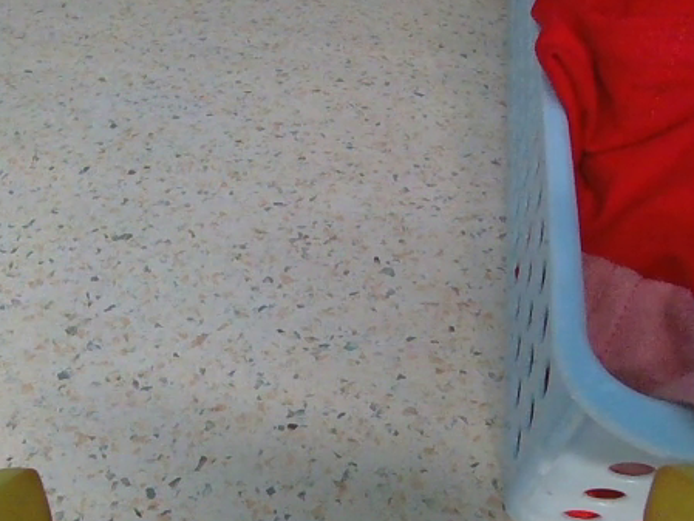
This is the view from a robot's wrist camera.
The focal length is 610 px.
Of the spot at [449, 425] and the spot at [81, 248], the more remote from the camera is the spot at [81, 248].
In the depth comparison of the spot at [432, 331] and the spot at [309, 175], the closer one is the spot at [432, 331].
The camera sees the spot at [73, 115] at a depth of 28.0 cm.
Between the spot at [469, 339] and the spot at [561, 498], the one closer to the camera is the spot at [561, 498].
